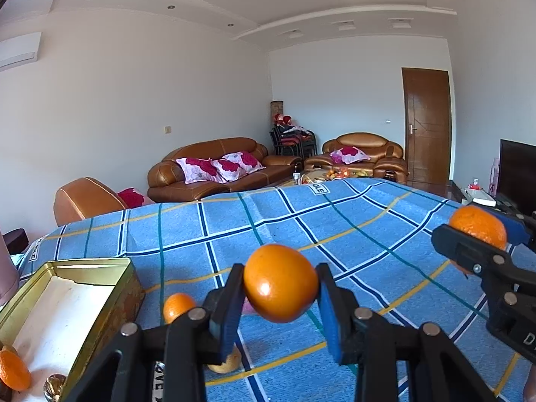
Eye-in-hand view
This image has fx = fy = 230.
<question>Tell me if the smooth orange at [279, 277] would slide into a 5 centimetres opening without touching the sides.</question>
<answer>Yes.</answer>
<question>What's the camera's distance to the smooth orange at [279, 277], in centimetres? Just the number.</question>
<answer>9.5</answer>
